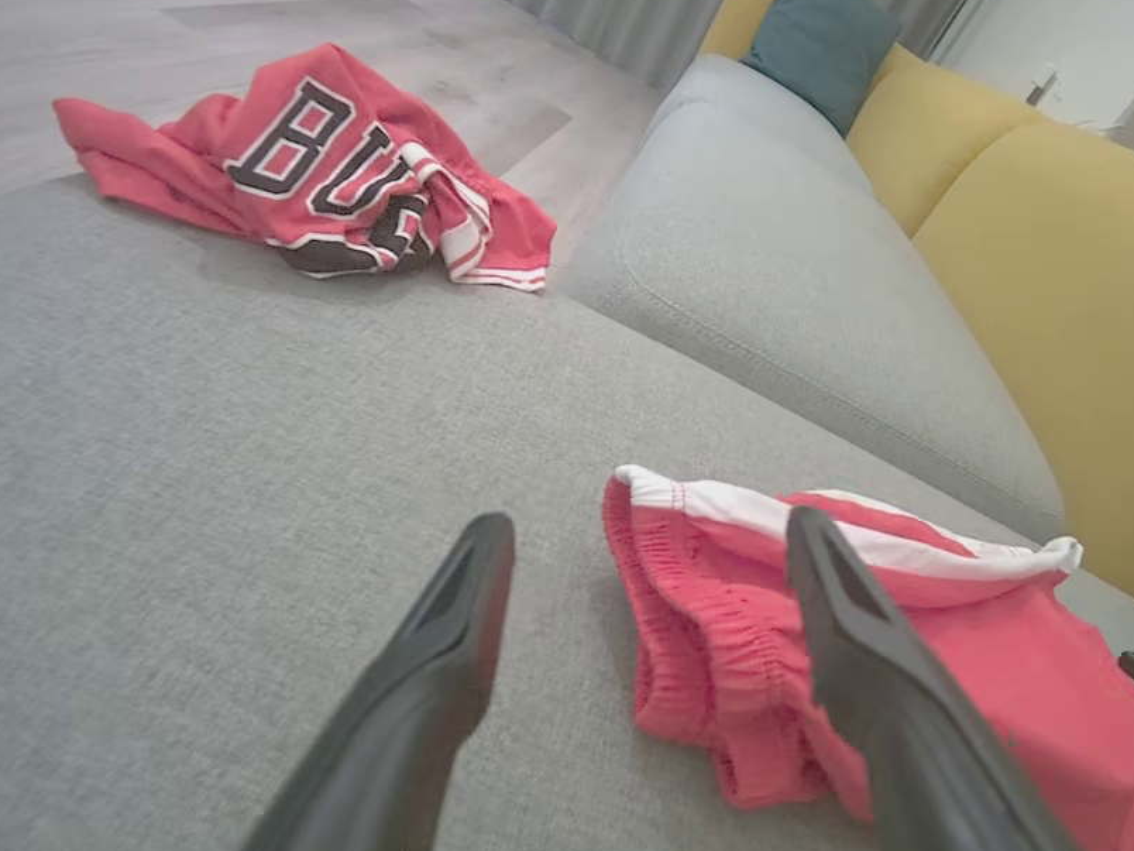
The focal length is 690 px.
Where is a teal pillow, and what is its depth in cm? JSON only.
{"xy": [825, 37], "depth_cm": 234.0}
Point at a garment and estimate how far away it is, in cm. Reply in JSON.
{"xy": [325, 168], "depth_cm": 29.9}
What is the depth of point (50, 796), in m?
0.14
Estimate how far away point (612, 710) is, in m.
0.21
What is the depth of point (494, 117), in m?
1.81
